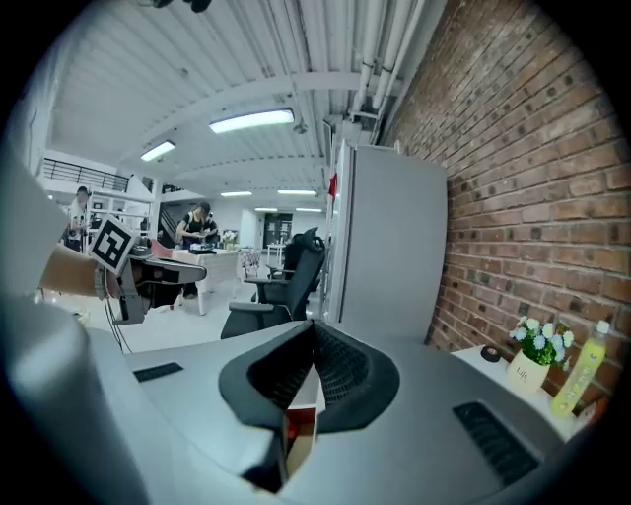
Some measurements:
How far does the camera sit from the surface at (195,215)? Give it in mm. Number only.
1866

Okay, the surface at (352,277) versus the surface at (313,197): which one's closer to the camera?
surface at (352,277)

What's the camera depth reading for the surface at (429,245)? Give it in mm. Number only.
589

